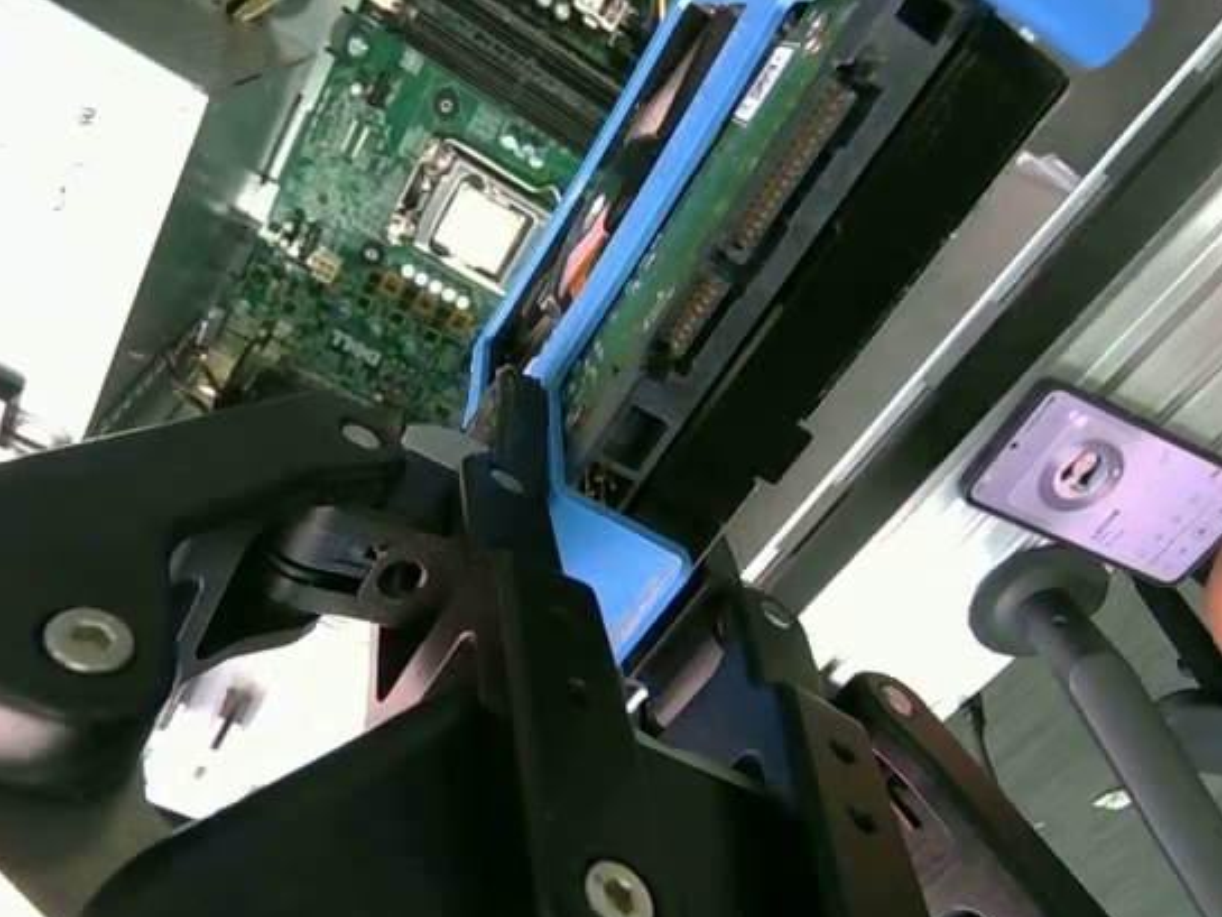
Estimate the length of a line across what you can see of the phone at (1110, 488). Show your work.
Real size ≈ 7.8 cm
Opposite edges: (1083, 549), (1140, 422)
Size in pixels = sqrt((1140 - 1083)^2 + (549 - 422)^2) = 139 px
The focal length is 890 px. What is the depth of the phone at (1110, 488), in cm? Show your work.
Depth = focal length * real size / size in pixels = 890 * 7.8 / 139 = 49.9 cm
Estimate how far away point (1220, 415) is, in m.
0.48
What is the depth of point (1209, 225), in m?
0.43
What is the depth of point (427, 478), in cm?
11.8
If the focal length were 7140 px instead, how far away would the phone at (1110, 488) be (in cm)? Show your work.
Depth = focal length * real size / size in pixels = 7140 * 7.8 / 139 = 400.7 cm
